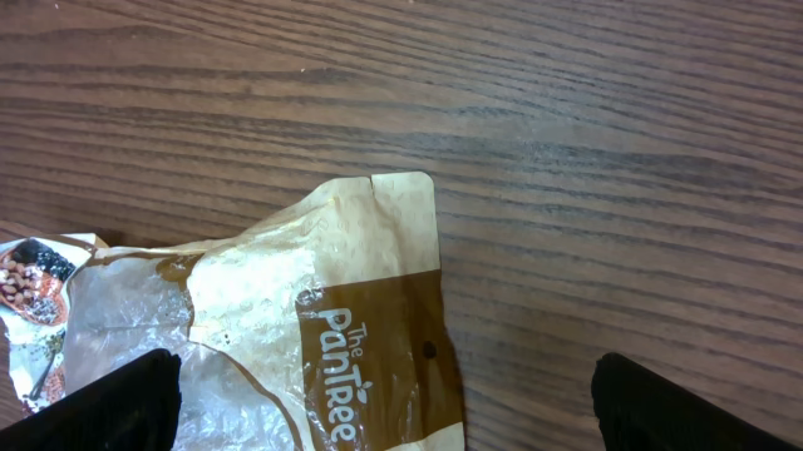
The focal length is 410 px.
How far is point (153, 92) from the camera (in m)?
0.20
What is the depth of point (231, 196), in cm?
19.8
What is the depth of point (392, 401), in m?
0.16
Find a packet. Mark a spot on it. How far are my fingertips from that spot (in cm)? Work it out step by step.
Where the fingertips would meet: at (396, 373), depth ≈ 9.5 cm
Packet: at (294, 307), depth ≈ 15.9 cm
Forward = object depth − fingertip depth = 15.9 − 9.5 = 6.4 cm
Right of the fingertips ≈ -4.0 cm
Down from the fingertips ≈ -0.2 cm
Distance = √(forward² + right² + down²) = √(6.4² + (-4.0)² + (-0.2)²) = 7.5 cm
